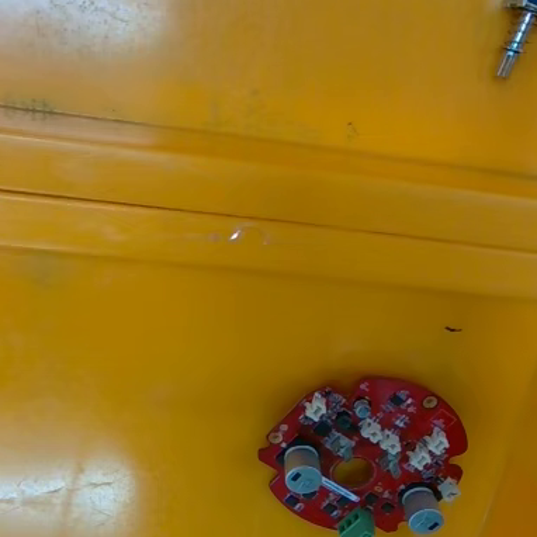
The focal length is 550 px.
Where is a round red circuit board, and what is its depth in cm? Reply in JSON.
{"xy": [401, 435], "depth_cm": 24.7}
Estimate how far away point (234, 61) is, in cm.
19.9
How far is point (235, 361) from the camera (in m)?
0.241
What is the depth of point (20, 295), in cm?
22.4
